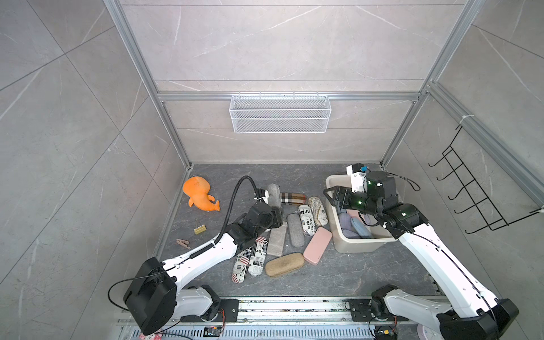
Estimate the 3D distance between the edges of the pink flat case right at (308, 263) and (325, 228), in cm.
17.4
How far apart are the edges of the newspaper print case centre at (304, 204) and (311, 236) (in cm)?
15.4
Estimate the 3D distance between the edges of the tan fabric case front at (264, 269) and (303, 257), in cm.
16.4
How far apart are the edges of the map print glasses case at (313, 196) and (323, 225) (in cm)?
15.8
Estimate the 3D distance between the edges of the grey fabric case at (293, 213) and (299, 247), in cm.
15.8
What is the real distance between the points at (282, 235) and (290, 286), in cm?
20.1
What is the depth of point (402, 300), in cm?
58.5
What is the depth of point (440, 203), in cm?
86.3
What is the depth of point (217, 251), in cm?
52.3
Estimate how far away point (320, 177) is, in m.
1.17
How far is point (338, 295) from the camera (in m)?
0.79
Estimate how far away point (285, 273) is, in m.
0.83
